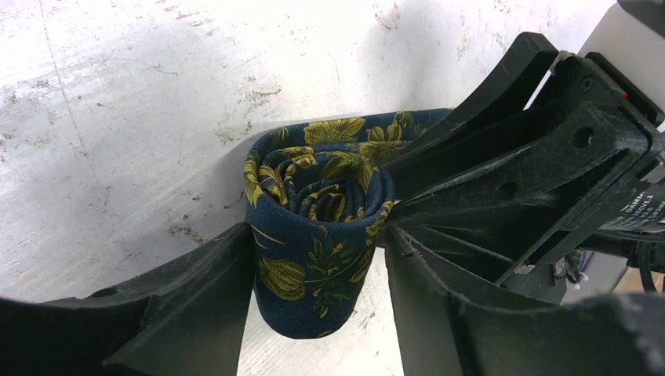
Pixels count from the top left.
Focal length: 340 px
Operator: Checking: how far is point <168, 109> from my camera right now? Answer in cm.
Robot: 14.6 cm.
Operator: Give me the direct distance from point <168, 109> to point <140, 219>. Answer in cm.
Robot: 4.9 cm.
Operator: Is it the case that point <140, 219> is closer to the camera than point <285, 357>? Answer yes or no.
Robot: Yes.
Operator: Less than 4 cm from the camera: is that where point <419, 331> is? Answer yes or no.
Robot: No.
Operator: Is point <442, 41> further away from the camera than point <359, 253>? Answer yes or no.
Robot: Yes.
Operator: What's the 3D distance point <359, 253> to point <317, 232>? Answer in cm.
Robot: 2.2 cm.
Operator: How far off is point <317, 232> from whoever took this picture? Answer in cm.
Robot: 11.9 cm.
